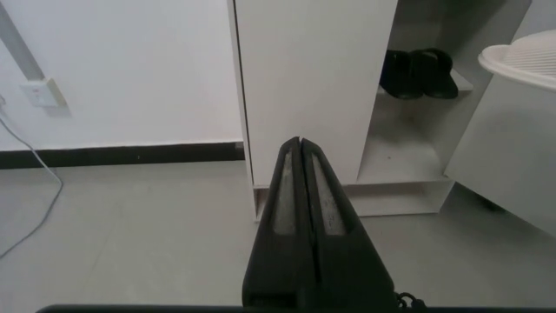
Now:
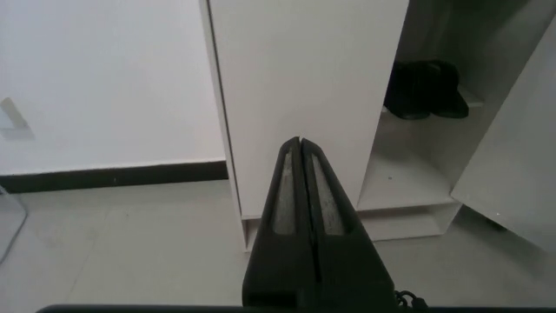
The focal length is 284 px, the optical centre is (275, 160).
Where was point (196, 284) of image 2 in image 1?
[212, 247]
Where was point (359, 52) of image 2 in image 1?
[357, 36]
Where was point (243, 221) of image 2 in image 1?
[255, 190]
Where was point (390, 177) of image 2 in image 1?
[389, 157]
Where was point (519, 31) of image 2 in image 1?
[503, 21]
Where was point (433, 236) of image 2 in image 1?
[429, 213]
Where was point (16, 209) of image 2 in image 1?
[54, 181]
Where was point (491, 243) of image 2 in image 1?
[482, 220]
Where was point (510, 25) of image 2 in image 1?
[495, 16]
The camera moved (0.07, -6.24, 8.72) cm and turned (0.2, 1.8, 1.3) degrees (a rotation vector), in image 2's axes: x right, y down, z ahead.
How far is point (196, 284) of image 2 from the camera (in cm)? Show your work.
Match in image 1: (212, 247)
Lens distortion: small
Without the rotation = (212, 247) rotated by (-0.2, -1.8, -1.3) degrees = (205, 250)
Shift in y = 250 - 284 = -34 px
Pixels from centre = 250 - 160 = 90 px
Depth = (focal length * move down - pixels from centre * move ahead) / shift = (284 * (-6.24) - 90 * 8.72) / (-34) = (-1772.16 - 784.8) / (-34) = -2556.96 / (-34) = 75.2 cm
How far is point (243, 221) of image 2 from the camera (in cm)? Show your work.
Match in image 1: (255, 190)
Lens distortion: small
Without the rotation = (255, 190) rotated by (-0.2, -1.8, -1.3) degrees = (247, 192)
Shift in y = 192 - 221 = -29 px
Pixels from centre = 192 - 160 = 32 px
Depth = (focal length * move down - pixels from centre * move ahead) / shift = (284 * (-6.24) - 32 * 8.72) / (-29) = (-1772.16 - 279.04) / (-29) = -2051.2 / (-29) = 70.7 cm
